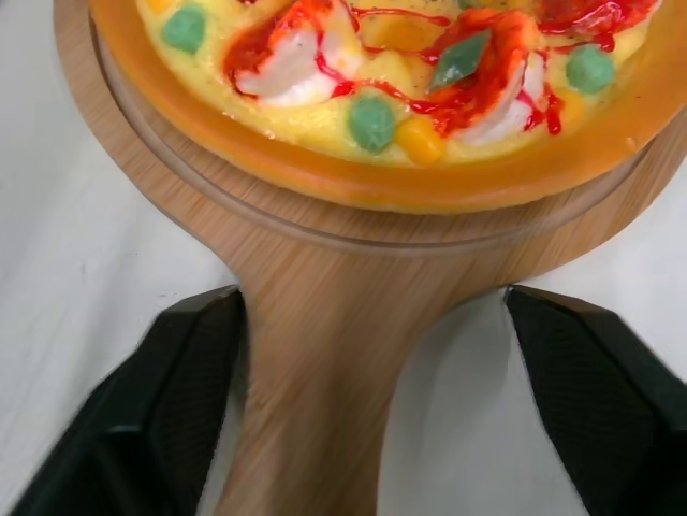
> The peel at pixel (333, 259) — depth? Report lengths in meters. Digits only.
0.096
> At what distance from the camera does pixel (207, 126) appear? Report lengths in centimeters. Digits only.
9.0
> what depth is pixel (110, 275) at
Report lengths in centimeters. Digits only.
10.8
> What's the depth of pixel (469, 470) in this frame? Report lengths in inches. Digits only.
3.6
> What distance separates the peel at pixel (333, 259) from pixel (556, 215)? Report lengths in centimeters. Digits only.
5.5
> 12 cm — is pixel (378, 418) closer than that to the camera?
yes
